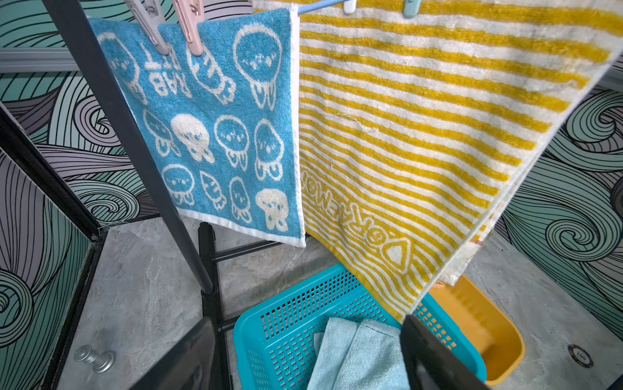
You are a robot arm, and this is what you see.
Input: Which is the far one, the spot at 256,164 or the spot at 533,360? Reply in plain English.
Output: Looks like the spot at 533,360.
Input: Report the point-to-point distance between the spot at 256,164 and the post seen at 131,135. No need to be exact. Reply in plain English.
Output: My estimate is 13 centimetres.
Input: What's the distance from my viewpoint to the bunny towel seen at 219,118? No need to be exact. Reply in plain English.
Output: Depth: 25 centimetres.
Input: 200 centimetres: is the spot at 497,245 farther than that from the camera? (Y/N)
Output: N
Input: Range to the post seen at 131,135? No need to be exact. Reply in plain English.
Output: I'd estimate 24 centimetres.
